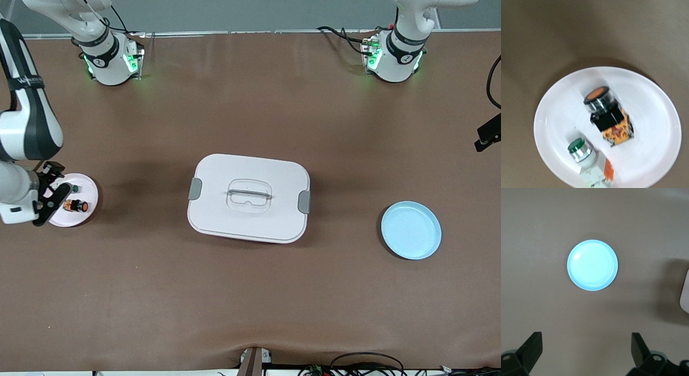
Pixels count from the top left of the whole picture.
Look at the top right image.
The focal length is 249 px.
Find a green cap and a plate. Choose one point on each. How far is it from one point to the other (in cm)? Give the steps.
Green cap: pixel (586, 158), depth ≈ 31.5 cm
Plate: pixel (655, 124), depth ≈ 30.7 cm
Gap in the image plane ≈ 9.6 cm
Depth gap = 31.5 − 30.7 = 0.8 cm
Total distance = √(gap in the image plane² + depth gap²) = √(9.6² + 0.8²) = 9.6 cm
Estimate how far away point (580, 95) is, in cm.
30.6
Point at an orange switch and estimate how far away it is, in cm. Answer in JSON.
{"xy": [606, 116], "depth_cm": 28.4}
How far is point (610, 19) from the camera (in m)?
0.27
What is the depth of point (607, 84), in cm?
29.5
